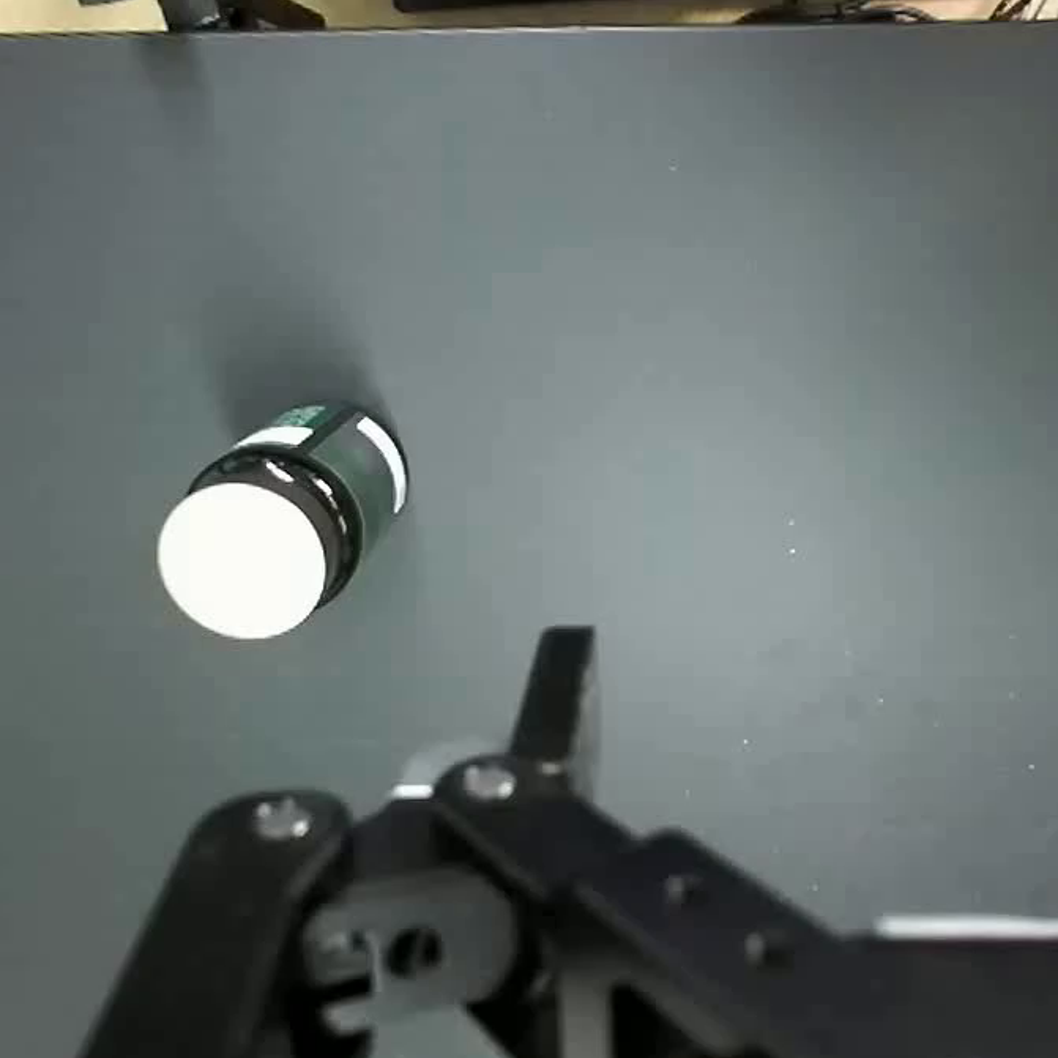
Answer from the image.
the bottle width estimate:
60mm
